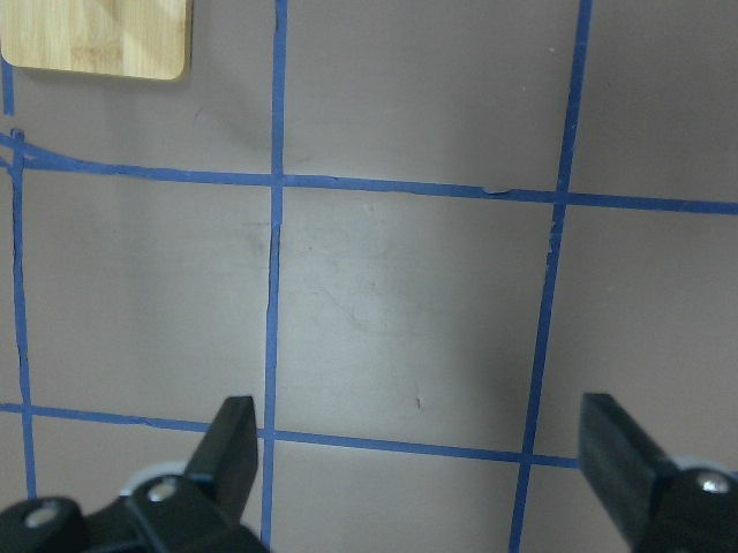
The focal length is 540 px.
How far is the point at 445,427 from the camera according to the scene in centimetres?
49.0

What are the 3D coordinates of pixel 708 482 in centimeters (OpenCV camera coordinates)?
(6.0, 3.8, 9.8)

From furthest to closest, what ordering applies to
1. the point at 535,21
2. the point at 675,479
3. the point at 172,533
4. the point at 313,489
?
the point at 313,489, the point at 535,21, the point at 675,479, the point at 172,533

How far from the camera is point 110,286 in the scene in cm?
48.6

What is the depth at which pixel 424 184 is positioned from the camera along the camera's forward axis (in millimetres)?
450

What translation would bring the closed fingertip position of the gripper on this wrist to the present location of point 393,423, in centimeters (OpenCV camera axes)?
(0.2, 9.7, 33.3)

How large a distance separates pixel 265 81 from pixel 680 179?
1.137ft

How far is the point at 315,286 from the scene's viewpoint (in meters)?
0.473

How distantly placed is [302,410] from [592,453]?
0.389 meters

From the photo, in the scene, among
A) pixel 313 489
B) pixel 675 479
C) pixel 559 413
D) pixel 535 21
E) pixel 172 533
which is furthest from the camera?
pixel 313 489

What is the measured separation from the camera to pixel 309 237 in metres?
0.465

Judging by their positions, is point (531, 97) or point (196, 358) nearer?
point (531, 97)

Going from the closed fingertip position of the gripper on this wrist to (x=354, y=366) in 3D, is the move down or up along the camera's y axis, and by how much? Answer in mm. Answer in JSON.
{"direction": "down", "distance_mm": 44}

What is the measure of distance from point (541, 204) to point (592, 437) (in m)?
0.335

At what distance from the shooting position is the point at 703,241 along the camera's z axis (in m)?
0.443

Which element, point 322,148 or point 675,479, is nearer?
point 675,479

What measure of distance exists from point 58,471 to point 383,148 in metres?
0.444

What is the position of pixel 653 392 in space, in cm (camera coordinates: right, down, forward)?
(24.0, 10.3, 47.1)

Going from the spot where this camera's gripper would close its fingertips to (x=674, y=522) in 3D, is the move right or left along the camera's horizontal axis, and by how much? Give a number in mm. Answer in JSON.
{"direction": "right", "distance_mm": 35}

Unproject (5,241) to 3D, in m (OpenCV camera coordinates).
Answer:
(-0.337, -0.030, 0.484)

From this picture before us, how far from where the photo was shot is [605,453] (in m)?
0.127

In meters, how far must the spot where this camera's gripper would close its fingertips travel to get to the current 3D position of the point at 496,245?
0.315

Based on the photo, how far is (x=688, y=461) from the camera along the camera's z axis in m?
0.481

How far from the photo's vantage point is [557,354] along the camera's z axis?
1.542ft

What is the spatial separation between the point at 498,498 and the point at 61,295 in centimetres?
44.3

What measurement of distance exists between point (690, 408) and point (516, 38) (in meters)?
0.349
